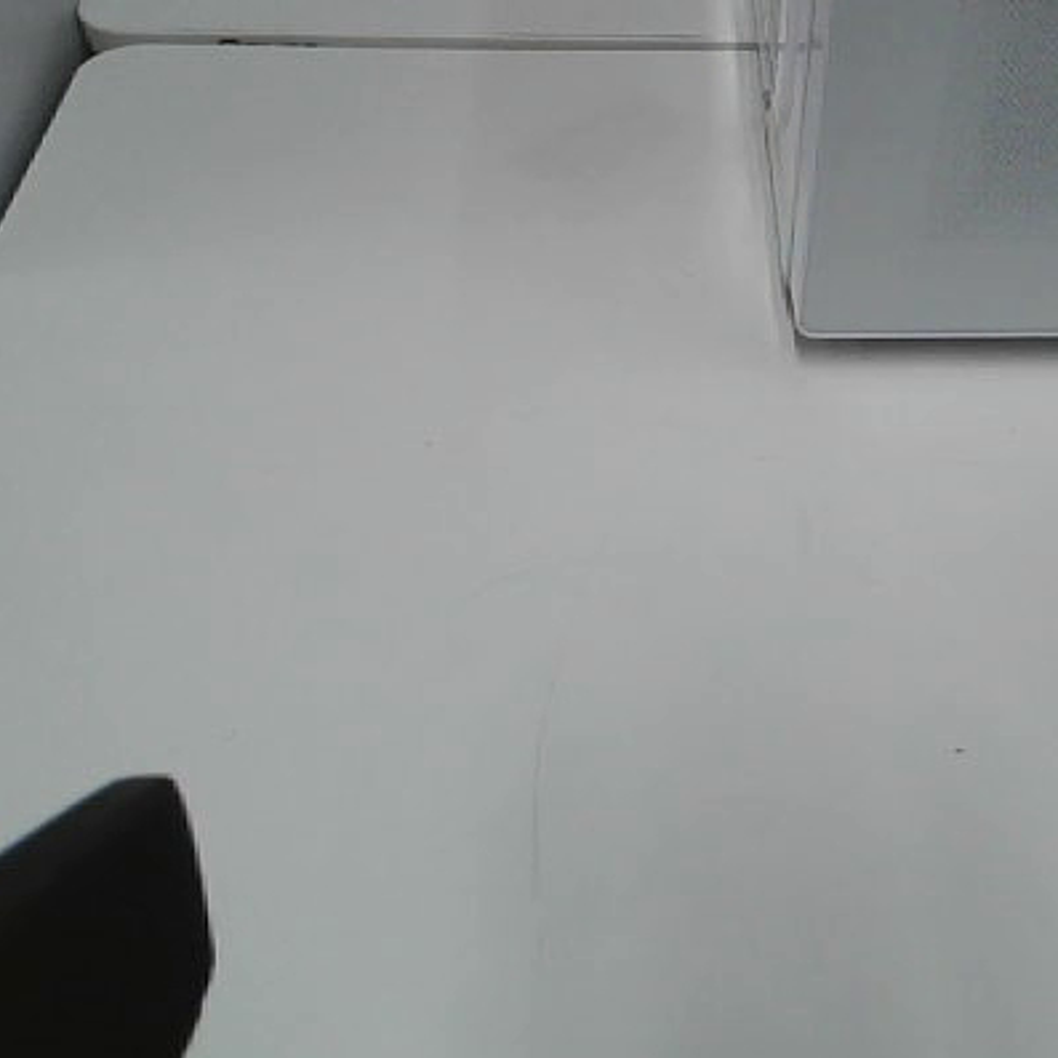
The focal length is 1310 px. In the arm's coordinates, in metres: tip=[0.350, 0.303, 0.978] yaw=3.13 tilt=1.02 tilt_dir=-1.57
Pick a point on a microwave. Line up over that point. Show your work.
Microwave: pixel (998, 166)
Where the gripper would land: below the picture
Gap right in the picture ≈ 0.107 m
Gap up in the picture ≈ 0.379 m
Picture right, in the arm's axes = (cos(yaw), sin(yaw)) = (cos(3.13), sin(3.13)) = (-1.000, 0.012)
Picture up, in the arm's axes = (-sin(yaw), cos(yaw)) = (-0.012, -1.000)
Move = gap right * picture right + gap up * picture up = 0.107 * (-1.000, 0.012) + 0.379 * (-0.012, -1.000) = (-0.112, -0.378) m
Goal = tip + move = (0.350, 0.303) + (-0.112, -0.378) = (0.238, -0.075) m
Distance to move = sqrt((-0.112)^2 + (-0.378)^2) = 0.394 m
Lined up to begin with (within 0.02 m)? 0.394 >= 0.02, so no
